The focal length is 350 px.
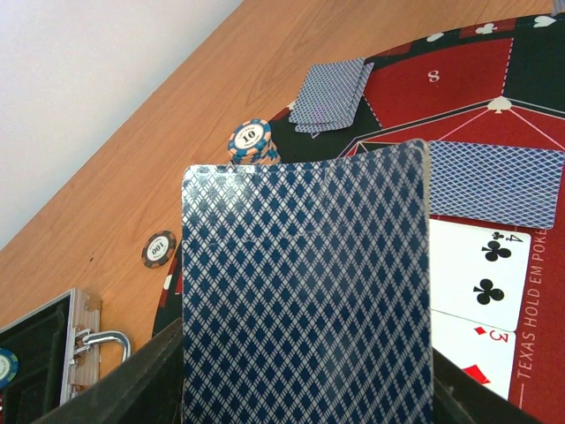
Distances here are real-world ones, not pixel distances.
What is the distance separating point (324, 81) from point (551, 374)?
298 mm

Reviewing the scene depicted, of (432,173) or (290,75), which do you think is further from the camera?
(290,75)

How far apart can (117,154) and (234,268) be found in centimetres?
46.5

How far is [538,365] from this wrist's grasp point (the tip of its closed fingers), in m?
0.16

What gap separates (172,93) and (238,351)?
19.31 inches

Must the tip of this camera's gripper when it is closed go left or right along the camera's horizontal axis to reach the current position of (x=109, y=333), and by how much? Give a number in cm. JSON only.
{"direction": "left", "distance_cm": 14.5}

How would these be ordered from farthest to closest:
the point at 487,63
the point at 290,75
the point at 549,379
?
the point at 290,75 > the point at 487,63 > the point at 549,379

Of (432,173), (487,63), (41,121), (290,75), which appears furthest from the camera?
(41,121)

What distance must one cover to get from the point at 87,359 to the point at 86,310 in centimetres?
4.6

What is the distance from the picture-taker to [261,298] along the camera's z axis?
0.236ft

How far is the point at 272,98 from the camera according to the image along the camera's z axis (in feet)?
1.28

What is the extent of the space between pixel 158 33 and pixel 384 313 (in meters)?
0.56

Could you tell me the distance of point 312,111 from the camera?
1.112 feet

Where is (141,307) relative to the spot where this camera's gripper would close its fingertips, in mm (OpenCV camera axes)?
(-127, 51, 217)

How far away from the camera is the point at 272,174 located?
72 mm

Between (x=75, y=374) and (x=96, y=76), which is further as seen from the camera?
(x=96, y=76)

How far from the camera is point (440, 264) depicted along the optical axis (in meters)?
0.22

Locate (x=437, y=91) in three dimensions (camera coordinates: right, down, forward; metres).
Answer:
(0.134, -0.103, 0.292)

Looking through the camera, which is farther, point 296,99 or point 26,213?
point 26,213

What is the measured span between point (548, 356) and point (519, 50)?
9.31 inches

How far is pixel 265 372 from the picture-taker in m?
0.06

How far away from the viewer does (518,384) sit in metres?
0.17

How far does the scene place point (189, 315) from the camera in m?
0.07

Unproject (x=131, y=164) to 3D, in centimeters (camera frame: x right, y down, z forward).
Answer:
(-19.2, -6.2, 44.5)

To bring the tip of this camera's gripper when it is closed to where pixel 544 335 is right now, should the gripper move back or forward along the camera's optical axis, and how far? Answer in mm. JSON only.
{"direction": "forward", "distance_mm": 86}

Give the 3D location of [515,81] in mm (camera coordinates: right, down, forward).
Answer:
(182, -102, 265)

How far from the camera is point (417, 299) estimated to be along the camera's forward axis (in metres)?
0.07
